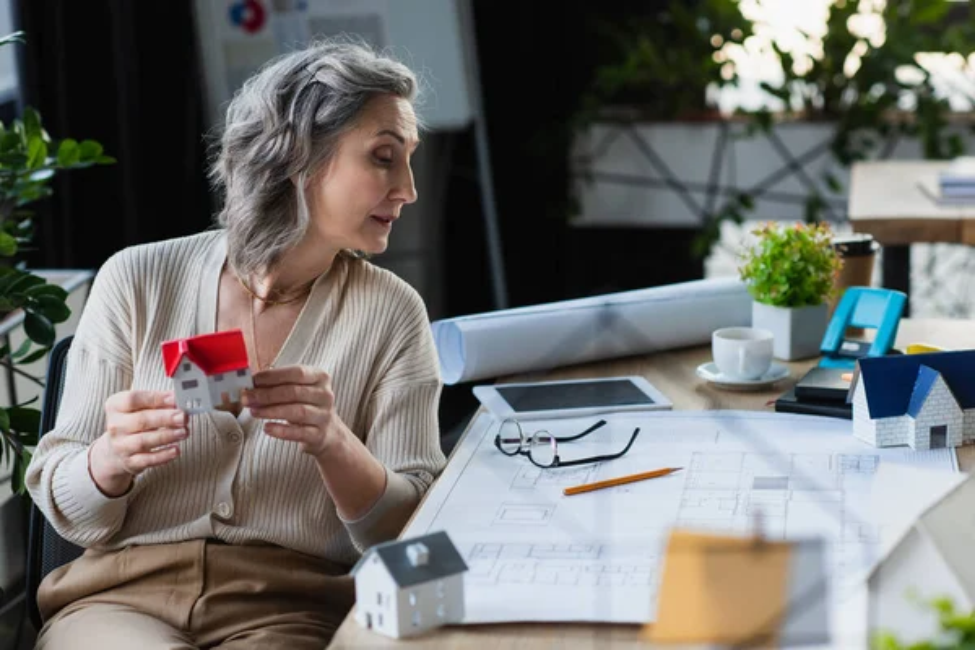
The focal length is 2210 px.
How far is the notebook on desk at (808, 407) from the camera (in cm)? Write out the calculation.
Edges: (773, 403), (851, 411)
Actual span: about 11.4 cm
Span in the image = sqrt((851 - 773)^2 + (411 - 403)^2) = 78 px
Distance from the camera = focal length * actual span / span in the image = 2210 * 11.4 / 78 = 323.0 cm
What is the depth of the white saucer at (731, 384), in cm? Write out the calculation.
Edges: (695, 374), (790, 374)
Actual span: about 14.4 cm
Span in the image = 790 - 695 = 95 px
Distance from the camera = focal length * actual span / span in the image = 2210 * 14.4 / 95 = 335.0 cm
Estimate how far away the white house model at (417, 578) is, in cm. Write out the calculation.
Edges: (354, 584), (464, 584)
Actual span: about 12.8 cm
Span in the image = 464 - 354 = 110 px
Distance from the camera = focal length * actual span / span in the image = 2210 * 12.8 / 110 = 257.2 cm
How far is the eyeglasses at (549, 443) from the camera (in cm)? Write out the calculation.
Edges: (493, 443), (633, 445)
Actual span: about 19.7 cm
Span in the image = sqrt((633 - 493)^2 + (445 - 443)^2) = 140 px
Distance from the camera = focal length * actual span / span in the image = 2210 * 19.7 / 140 = 311.0 cm
